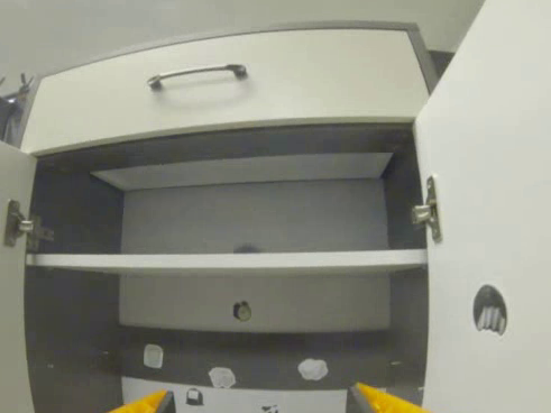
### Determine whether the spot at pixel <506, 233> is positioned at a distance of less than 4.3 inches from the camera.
No

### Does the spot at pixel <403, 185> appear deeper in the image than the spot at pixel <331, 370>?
No

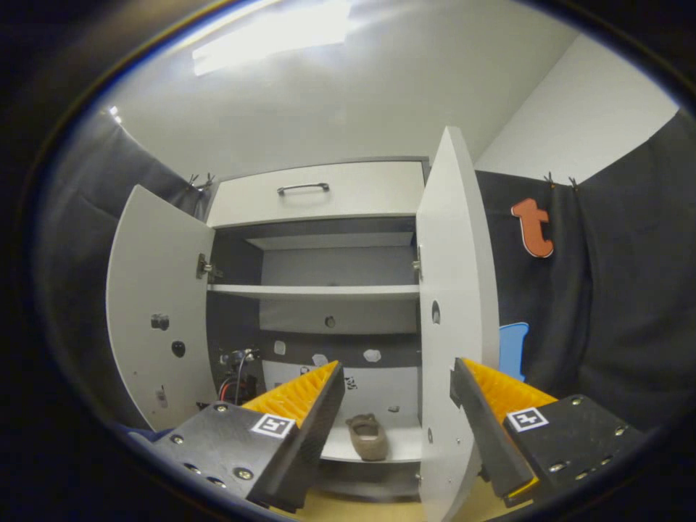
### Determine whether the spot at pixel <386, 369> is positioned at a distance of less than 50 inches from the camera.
Yes

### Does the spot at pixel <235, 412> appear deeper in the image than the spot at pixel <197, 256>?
No

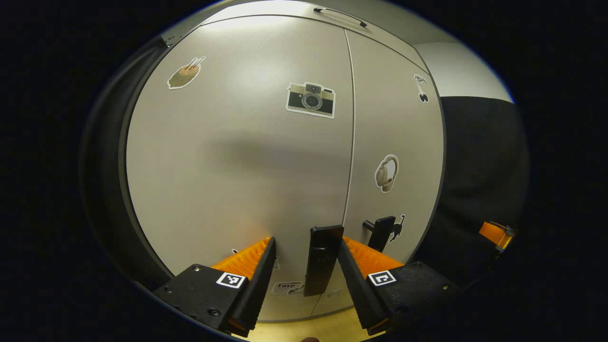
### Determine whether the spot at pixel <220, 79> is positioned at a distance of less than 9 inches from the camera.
Yes

